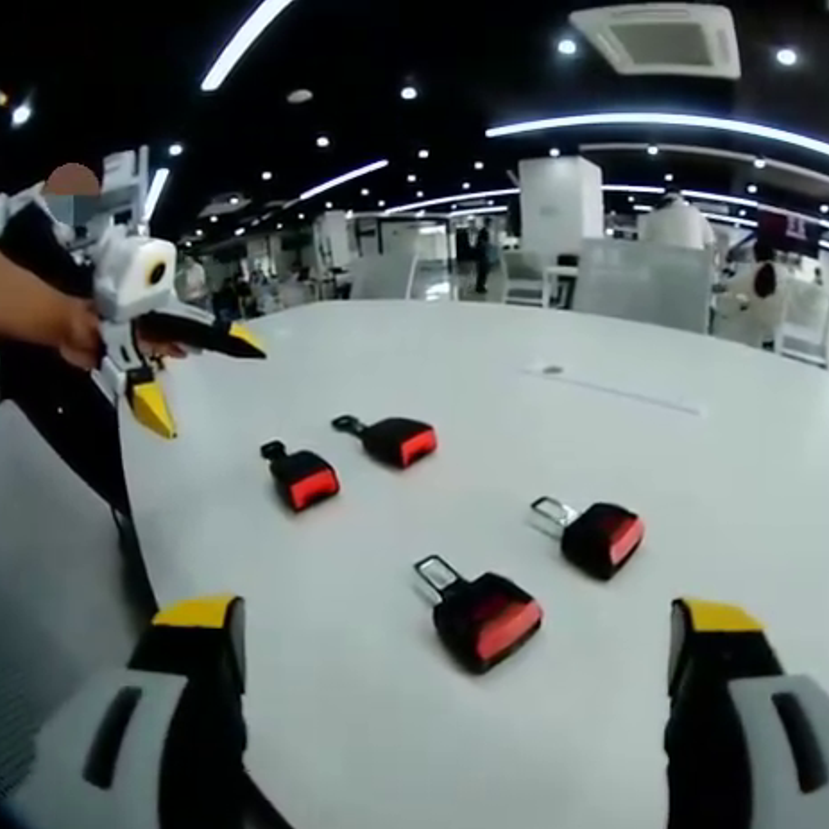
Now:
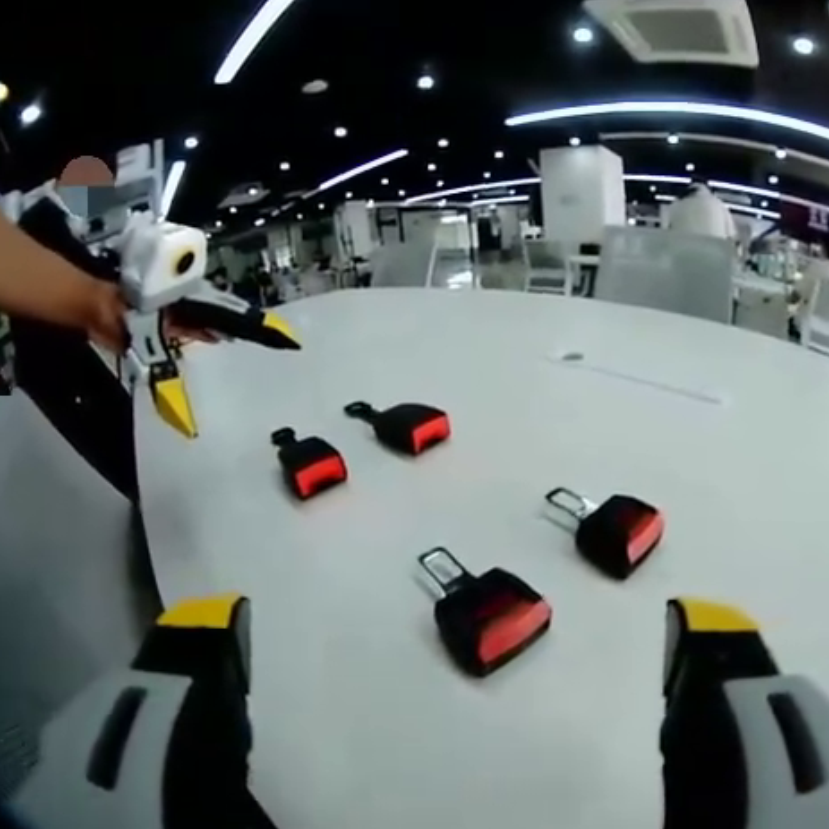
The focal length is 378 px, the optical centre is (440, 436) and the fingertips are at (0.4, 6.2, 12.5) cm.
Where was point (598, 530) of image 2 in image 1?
[582, 536]
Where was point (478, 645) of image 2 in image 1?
[476, 644]
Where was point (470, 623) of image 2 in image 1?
[466, 625]
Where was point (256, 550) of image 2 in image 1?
[254, 559]
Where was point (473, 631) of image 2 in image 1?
[470, 632]
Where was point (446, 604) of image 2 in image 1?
[443, 608]
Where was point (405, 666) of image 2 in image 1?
[402, 668]
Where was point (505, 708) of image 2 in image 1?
[501, 706]
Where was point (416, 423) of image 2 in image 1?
[404, 437]
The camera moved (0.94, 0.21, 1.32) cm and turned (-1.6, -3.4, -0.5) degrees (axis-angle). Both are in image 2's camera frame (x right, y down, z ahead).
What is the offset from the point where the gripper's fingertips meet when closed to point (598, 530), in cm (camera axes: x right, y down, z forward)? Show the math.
Same point in image 1: (582, 536)
Lens distortion: small
Without the rotation = (582, 536) rotated by (1.6, 3.4, 0.5) degrees = (606, 528)
Shift in x = 606 − 598 = 8 px, too small to triangulate
Estimated depth ≈ 21.4 cm
Right of the camera ≈ 9.8 cm
Down from the camera ≈ 5.8 cm
Offset = (right, down, depth) − fingertips = (9.8, 5.8, 21.4) − (0.4, 6.2, 12.5) = (9.4, -0.4, 8.9) cm
Between the fingers? no
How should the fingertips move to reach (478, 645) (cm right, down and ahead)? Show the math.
Same point in image 1: (476, 644)
Lens distortion: large, but it has little effect on this depth
Without the rotation = (476, 644) rotated by (1.6, 3.4, 0.5) degrees = (496, 632)
Shift in x = 496 − 478 = 18 px
Pixels from centre = 496 − 440 = 56 px
Depth = (focal length × move right − pixels from centre × move ahead) / shift = (378 × 0.94 − 56 × 1.32) / 18 = (355.32 − 73.92) / 18 = 281.4 / 18 = 15.6 cm
Right of the camera ≈ 1.8 cm
Down from the camera ≈ 9.7 cm
Offset = (right, down, depth) − fingertips = (1.8, 9.7, 15.6) − (0.4, 6.2, 12.5) = (1.4, 3.5, 3.1) cm
Between the fingers? no
